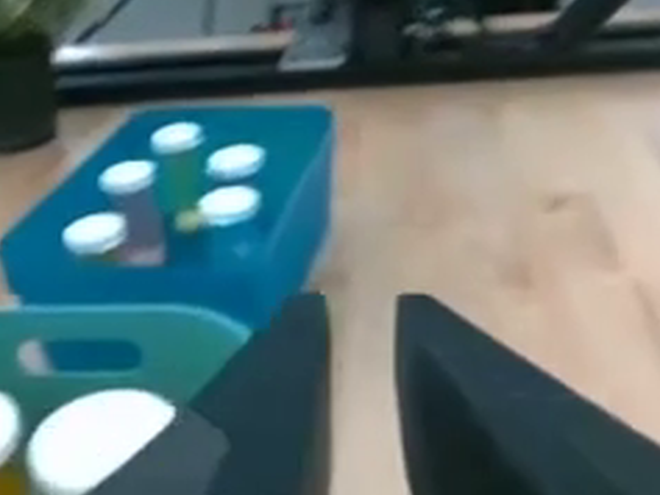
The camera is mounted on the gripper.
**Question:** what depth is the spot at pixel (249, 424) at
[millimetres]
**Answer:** 73 mm.

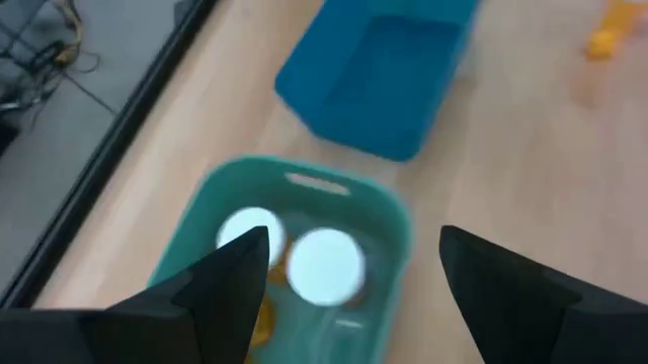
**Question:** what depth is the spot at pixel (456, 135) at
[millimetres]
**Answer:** 277 mm.

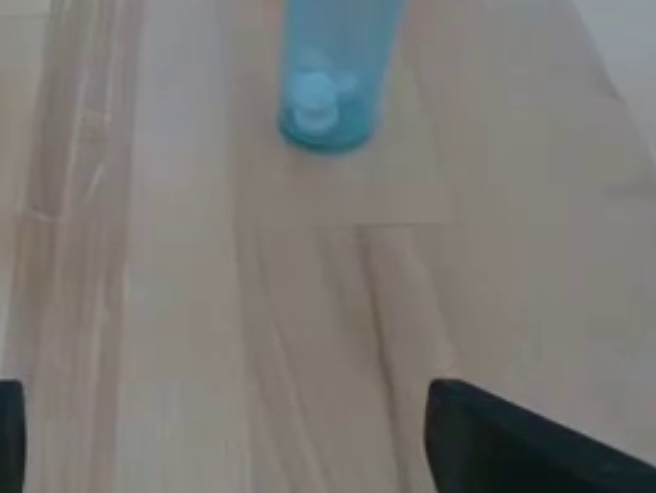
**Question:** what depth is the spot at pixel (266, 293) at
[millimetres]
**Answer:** 162 mm.

